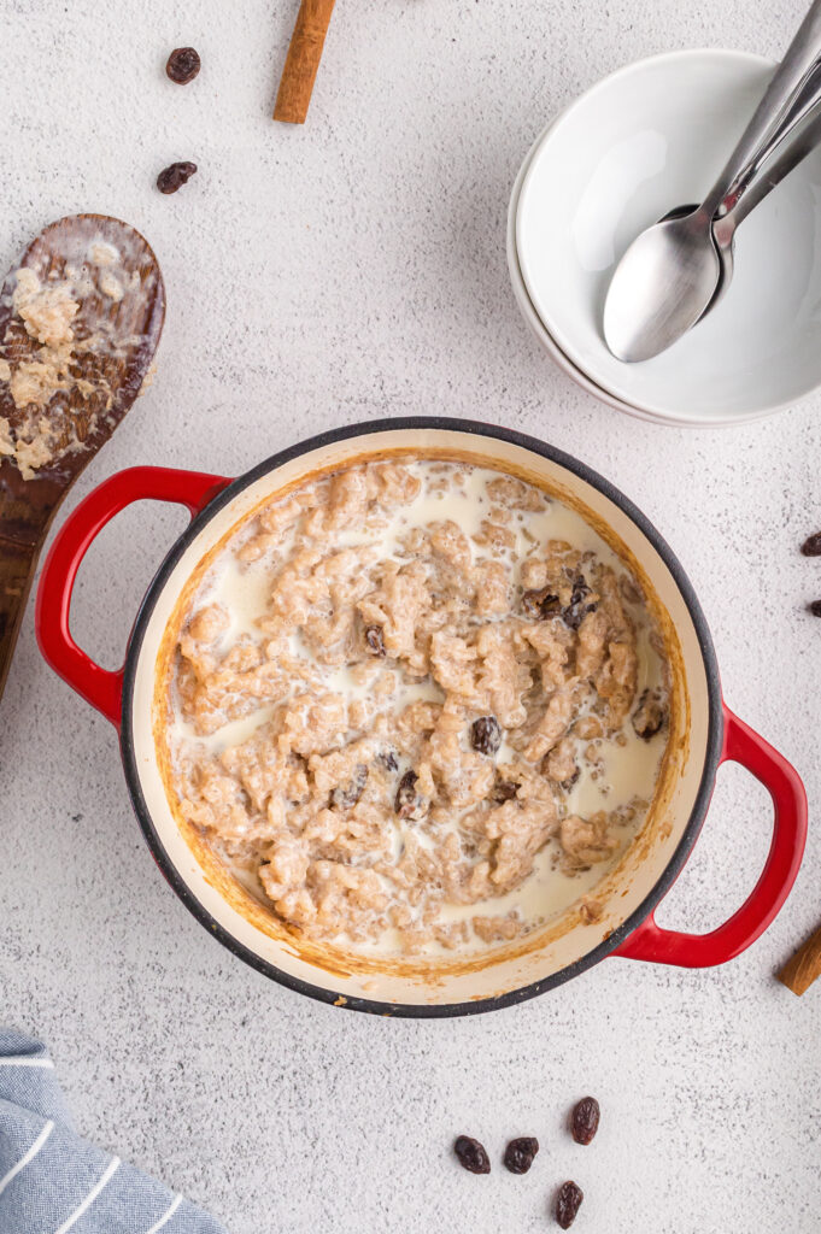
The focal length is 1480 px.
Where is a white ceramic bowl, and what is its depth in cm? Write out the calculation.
Position in the image: (535, 317)
Endpoints: (519, 169), (627, 413)
Apparent size = √((627 − 519)² + (413 − 169)²) = 267 px
Real size ≈ 9.0 cm
Depth = focal length × real size ÷ apparent size = 1480 × 9.0 ÷ 267 = 49.9 cm
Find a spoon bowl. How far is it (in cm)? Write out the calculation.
Position in the image: (662, 286)
Endpoints: (617, 357), (705, 213)
Apparent size = √((705 − 617)² + (357 − 213)²) = 169 px
Real size ≈ 5.7 cm
Depth = focal length × real size ÷ apparent size = 1480 × 5.7 ÷ 169 = 49.9 cm
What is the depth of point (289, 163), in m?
0.528
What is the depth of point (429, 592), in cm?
51.2
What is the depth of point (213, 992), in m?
0.529
